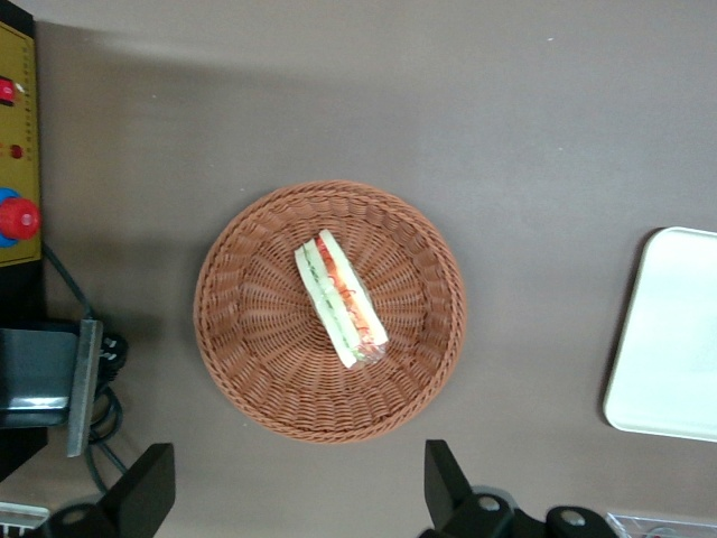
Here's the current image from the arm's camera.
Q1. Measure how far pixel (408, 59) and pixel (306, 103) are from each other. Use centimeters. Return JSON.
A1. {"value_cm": 12}

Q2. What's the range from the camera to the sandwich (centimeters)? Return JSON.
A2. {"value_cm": 42}

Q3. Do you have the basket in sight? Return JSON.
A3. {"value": true}

